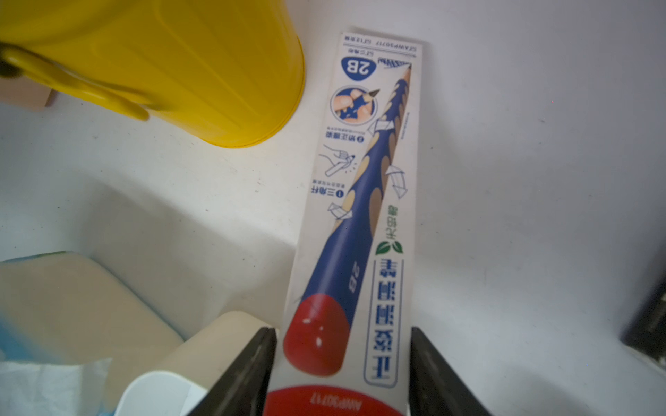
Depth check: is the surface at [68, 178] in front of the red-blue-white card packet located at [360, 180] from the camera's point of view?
No.

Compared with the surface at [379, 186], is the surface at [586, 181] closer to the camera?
No.

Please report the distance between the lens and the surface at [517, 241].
139 millimeters.

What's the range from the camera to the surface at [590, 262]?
136 millimeters.

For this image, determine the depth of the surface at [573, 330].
136 millimeters.

